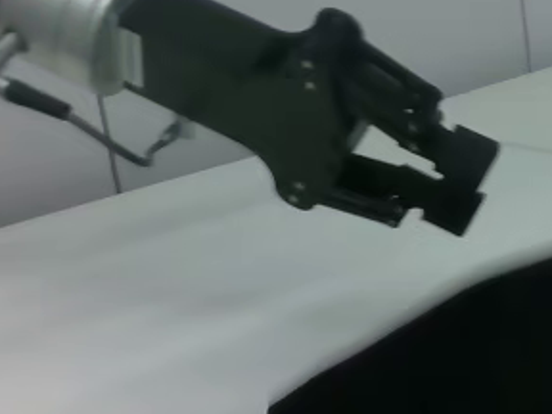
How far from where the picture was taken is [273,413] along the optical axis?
45.0 cm

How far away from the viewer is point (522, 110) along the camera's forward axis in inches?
34.44

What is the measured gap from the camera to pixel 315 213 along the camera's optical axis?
2.331ft

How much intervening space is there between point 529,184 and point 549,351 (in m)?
0.239

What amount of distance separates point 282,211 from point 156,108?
21.1 cm

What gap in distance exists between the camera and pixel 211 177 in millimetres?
842

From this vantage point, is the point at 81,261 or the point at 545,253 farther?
the point at 81,261

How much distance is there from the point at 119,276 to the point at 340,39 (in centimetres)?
29.0

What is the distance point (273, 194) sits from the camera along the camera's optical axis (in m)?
0.771

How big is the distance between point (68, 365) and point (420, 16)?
531 millimetres

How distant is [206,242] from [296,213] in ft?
0.201

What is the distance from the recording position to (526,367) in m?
0.449

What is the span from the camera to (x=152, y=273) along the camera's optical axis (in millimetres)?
656

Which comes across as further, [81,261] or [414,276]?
[81,261]

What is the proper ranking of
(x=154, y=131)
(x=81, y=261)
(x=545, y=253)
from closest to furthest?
(x=545, y=253) → (x=81, y=261) → (x=154, y=131)

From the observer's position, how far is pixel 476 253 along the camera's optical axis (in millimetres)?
584

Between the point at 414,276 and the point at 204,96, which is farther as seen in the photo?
the point at 414,276

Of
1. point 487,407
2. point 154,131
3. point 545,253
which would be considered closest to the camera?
point 487,407

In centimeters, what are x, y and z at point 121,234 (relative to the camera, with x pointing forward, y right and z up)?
(74.1, -9.6, -1.7)

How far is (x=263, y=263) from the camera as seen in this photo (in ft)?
2.080

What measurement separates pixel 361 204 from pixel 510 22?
1.985ft

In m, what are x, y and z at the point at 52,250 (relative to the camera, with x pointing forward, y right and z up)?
(0.739, -0.138, -0.026)

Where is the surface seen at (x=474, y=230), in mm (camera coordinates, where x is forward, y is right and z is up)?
(617, 106, -13)
